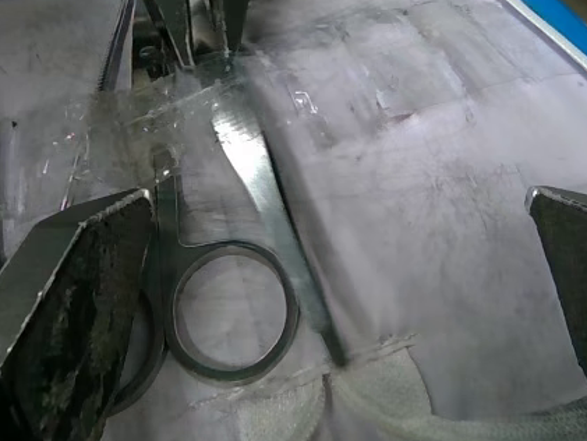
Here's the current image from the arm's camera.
| the surface at [272, 416] observed depth (inches) | 3.5 |
| the surface at [487, 180] observed depth (inches) | 4.3 |
| real distance the surface at [133, 49] to the surface at [487, 180] (inches) | 3.6 |
| the surface at [115, 342] camera depth (inches) | 3.2 |
| the surface at [364, 20] depth value (inches) | 5.3 |
